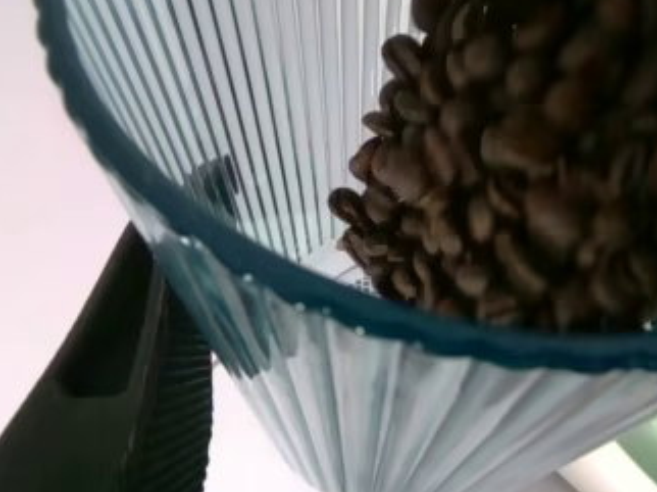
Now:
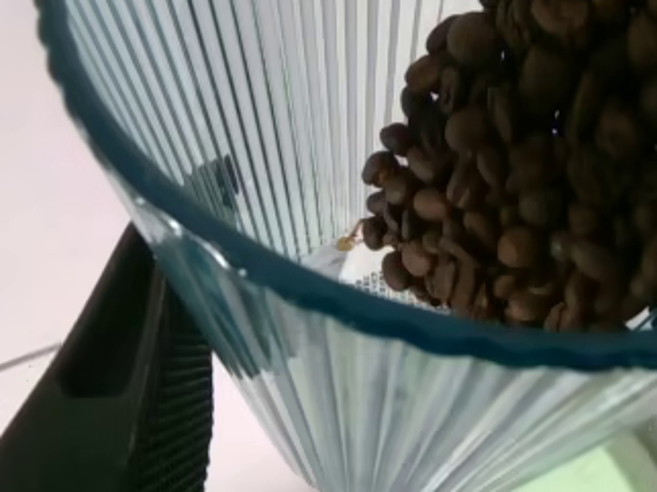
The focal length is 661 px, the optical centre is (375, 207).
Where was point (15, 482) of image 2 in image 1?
on the gripper
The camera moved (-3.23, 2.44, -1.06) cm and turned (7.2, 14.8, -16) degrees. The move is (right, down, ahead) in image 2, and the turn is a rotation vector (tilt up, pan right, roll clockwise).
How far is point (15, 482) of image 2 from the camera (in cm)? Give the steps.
Match in image 1: it moves with the camera, so can't triangulate
Depth ≈ 6.7 cm
